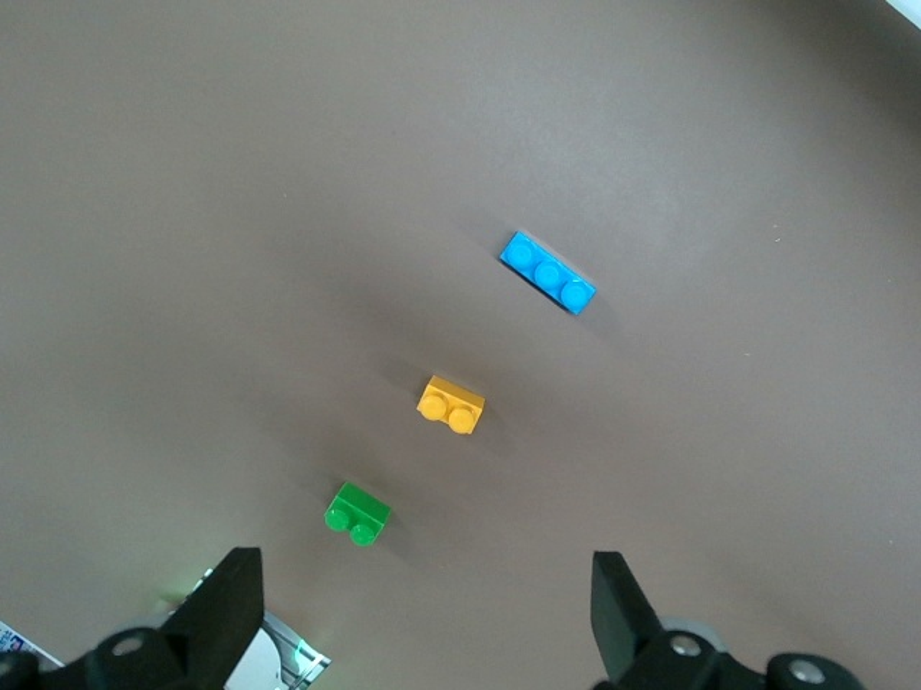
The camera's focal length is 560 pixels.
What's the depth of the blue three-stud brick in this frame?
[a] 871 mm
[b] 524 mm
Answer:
[b]
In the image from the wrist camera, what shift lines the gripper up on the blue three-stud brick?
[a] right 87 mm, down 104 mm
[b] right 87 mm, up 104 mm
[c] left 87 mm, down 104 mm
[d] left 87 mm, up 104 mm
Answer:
[b]
